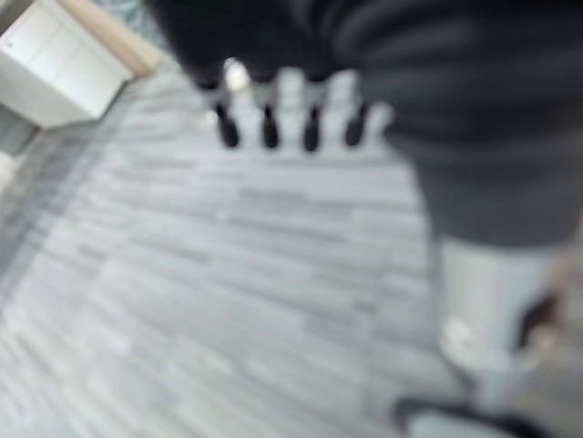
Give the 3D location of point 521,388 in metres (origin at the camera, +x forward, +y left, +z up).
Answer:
(0.315, -0.247, -0.166)

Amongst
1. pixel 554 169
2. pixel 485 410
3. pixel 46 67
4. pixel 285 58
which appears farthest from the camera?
pixel 46 67

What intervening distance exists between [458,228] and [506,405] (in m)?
0.35

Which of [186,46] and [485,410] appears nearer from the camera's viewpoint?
[186,46]

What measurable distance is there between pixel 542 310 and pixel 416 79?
4.57 inches

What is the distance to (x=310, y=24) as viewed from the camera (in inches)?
2.98

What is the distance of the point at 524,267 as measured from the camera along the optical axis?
0.09m

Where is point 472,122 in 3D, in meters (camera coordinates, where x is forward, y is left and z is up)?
(0.061, -0.038, 0.025)

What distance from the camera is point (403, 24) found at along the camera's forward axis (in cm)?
5.6

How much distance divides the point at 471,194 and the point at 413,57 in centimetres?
3.7

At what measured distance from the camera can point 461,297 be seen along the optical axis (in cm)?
10.4

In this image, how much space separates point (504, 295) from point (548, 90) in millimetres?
67

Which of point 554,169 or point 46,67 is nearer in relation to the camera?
point 554,169

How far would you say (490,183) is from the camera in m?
0.07

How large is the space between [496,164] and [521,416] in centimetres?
37.1

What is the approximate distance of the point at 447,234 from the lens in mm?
89

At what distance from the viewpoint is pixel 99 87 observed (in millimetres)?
1358

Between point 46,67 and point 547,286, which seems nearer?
point 547,286

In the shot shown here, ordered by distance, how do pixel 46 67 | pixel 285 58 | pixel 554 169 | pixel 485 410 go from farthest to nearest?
1. pixel 46 67
2. pixel 485 410
3. pixel 285 58
4. pixel 554 169

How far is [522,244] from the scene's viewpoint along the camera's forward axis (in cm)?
8.4

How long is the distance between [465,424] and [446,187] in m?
0.36

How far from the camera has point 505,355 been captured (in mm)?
127

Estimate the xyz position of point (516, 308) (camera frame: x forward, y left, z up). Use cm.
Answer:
(10.3, -7.9, -2.5)
